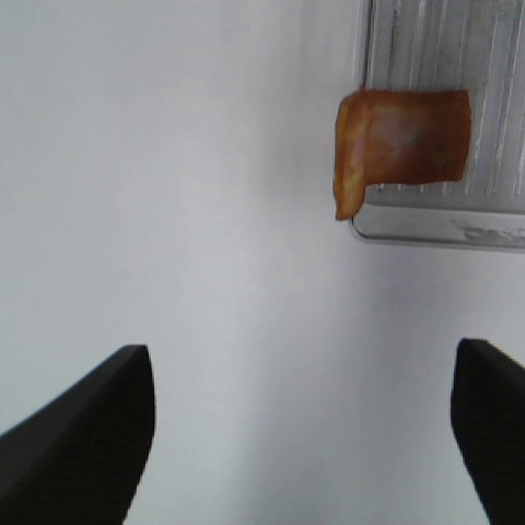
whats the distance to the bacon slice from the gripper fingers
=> 16.5 centimeters.
